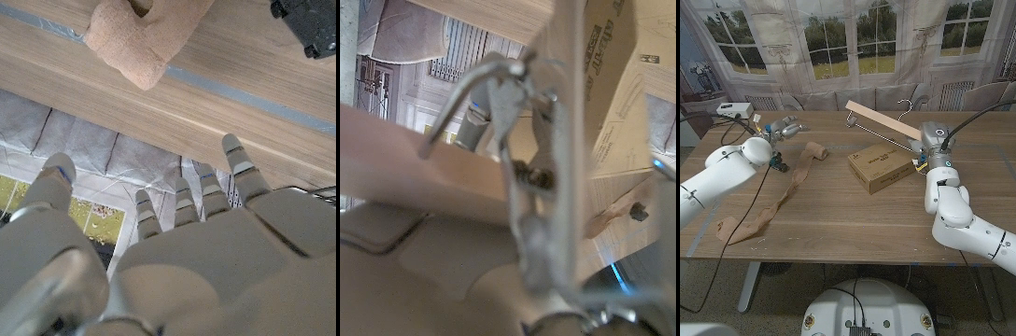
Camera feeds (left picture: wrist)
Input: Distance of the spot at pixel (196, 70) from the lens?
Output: 25.7 centimeters
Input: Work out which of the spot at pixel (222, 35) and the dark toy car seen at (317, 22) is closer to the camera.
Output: the dark toy car seen at (317, 22)
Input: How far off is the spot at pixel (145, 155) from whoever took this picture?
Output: 51.2 centimeters
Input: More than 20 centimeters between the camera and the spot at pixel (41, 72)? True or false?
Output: true
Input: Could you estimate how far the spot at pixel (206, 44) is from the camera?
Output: 22.0 centimeters
